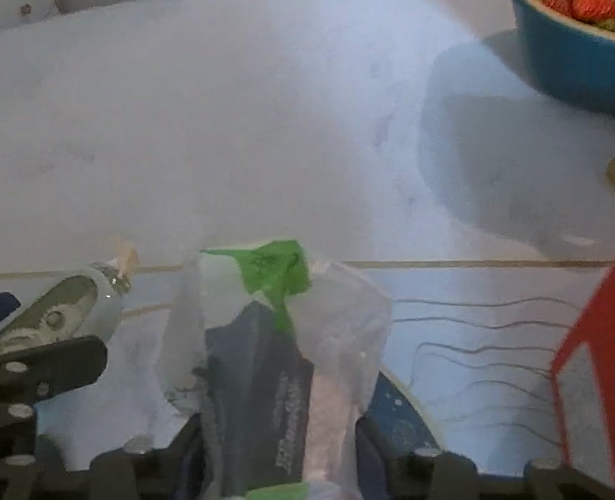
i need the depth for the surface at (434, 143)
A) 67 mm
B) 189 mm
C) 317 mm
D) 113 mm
C

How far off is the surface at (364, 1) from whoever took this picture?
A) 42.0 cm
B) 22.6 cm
A

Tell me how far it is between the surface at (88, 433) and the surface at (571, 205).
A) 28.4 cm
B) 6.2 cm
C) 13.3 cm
A

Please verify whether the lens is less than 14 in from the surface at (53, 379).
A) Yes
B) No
A

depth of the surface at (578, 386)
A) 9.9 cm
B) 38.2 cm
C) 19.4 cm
C

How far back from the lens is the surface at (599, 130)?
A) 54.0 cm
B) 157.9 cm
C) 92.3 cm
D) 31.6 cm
D

